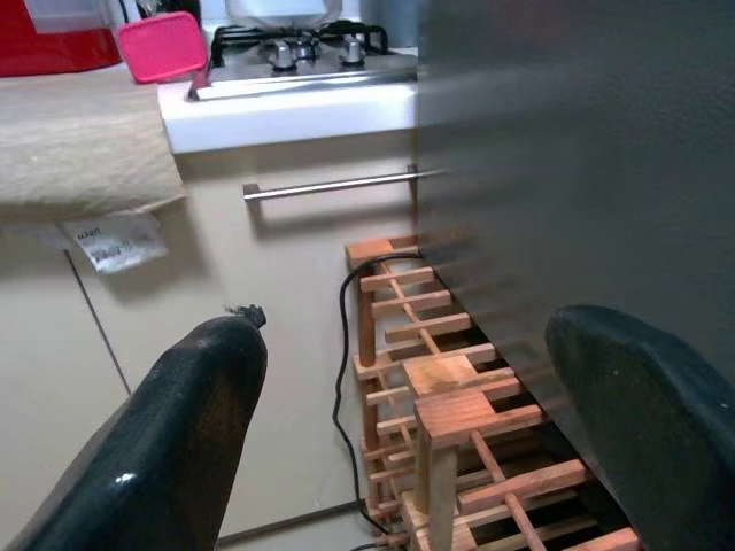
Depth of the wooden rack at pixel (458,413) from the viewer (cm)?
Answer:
34.2 centimetres
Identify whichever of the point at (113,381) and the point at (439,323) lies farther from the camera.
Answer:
the point at (113,381)
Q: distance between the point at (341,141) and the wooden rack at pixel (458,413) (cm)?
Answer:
29.6 centimetres
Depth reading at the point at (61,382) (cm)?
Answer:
55.2 centimetres
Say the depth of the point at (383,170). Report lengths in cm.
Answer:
51.4 centimetres
